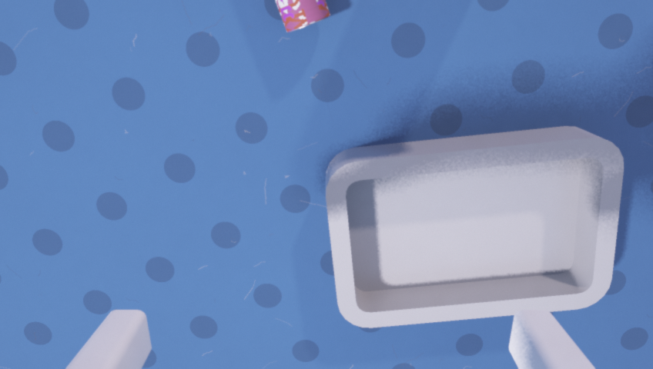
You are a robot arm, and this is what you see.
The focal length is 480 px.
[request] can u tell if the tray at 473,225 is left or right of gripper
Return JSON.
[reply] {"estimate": "right"}
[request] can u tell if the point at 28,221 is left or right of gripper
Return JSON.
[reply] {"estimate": "left"}
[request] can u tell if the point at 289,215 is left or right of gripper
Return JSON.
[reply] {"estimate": "left"}
